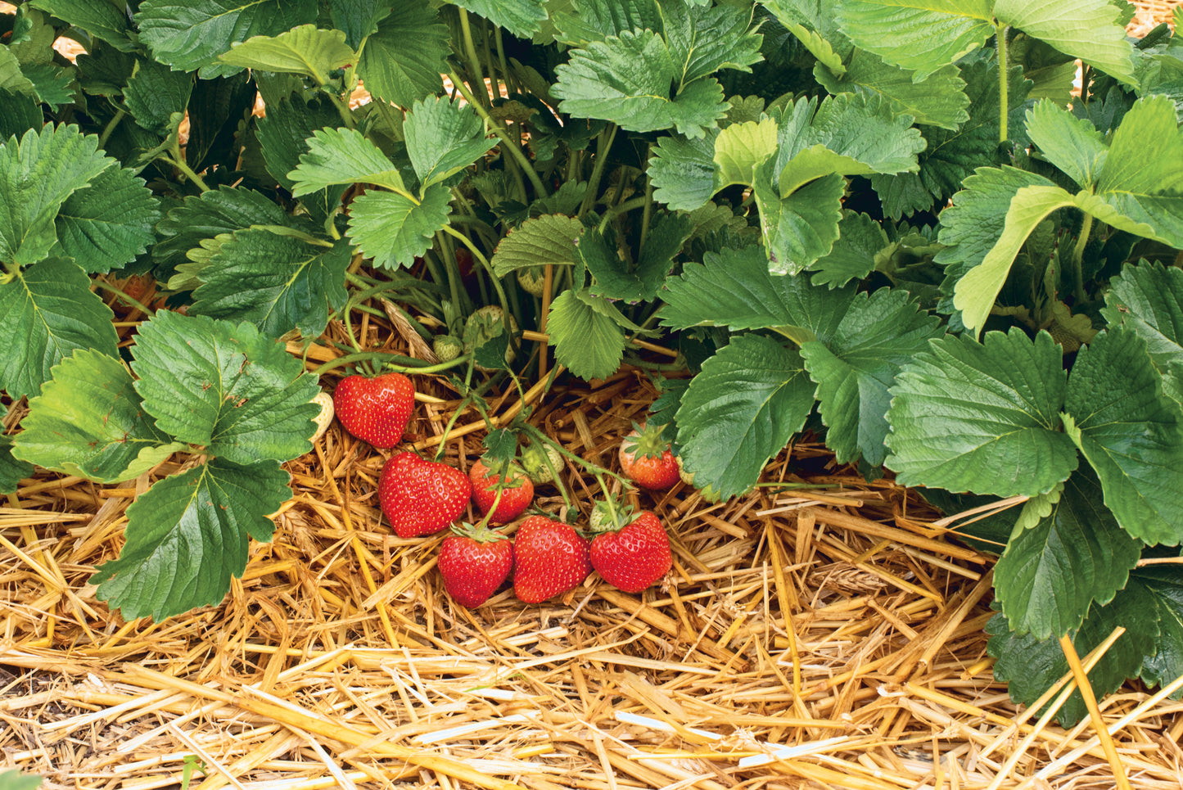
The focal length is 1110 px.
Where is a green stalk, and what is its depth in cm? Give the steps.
Location: (502, 136)
Edge pixels: (449, 71), (547, 194)
Span in pixels = √((547 − 449)² + (194 − 71)²) = 157 px
Real span ≈ 6.6 cm
Depth = focal length × real span / span in pixels = 1110 × 6.6 / 157 = 46.7 cm
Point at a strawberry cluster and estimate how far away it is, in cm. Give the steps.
Location: (504, 503)
Edge pixels: (336, 413), (670, 566)
Span in pixels = √((670 − 336)² + (566 − 413)²) = 367 px
Real span ≈ 15.7 cm
Depth = focal length × real span / span in pixels = 1110 × 15.7 / 367 = 47.5 cm
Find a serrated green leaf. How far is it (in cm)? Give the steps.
Location: (191, 537)
Edge pixels: (111, 603), (277, 464)
Span in pixels = √((277 − 111)² + (603 − 464)²) = 217 px
Real span ≈ 7.8 cm
Depth = focal length × real span / span in pixels = 1110 × 7.8 / 217 = 39.9 cm
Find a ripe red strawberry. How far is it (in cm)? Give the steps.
Location: (422, 494)
Edge pixels: (377, 489), (467, 500)
Span in pixels = √((467 − 377)² + (500 − 489)²) = 91 px
Real span ≈ 3.9 cm
Depth = focal length × real span / span in pixels = 1110 × 3.9 / 91 = 47.6 cm
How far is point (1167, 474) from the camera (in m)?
0.357
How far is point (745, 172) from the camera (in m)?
0.394
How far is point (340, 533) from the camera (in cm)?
47.9
